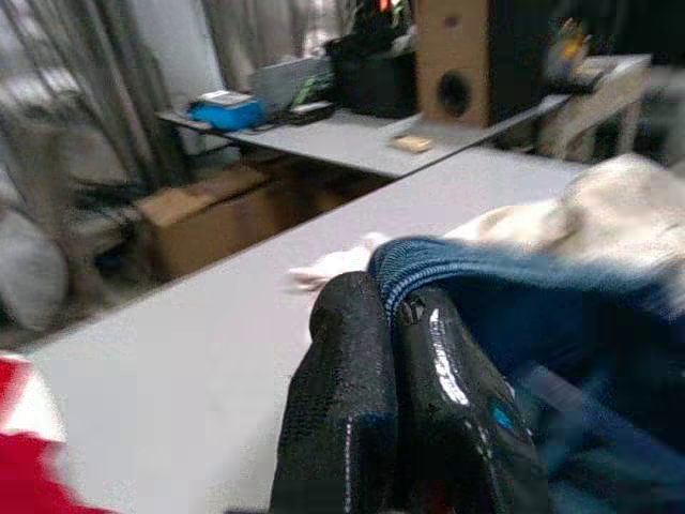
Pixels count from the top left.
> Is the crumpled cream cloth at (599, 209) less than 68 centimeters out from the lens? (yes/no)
yes
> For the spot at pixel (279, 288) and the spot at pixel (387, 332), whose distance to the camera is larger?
spot at pixel (279, 288)
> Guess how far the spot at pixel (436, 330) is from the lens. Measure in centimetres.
6.9
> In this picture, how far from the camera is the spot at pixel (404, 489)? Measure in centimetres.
6.2
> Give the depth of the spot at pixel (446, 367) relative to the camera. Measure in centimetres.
6.3
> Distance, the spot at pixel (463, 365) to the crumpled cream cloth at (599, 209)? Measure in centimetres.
48.1
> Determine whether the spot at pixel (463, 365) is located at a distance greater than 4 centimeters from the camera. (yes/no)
yes
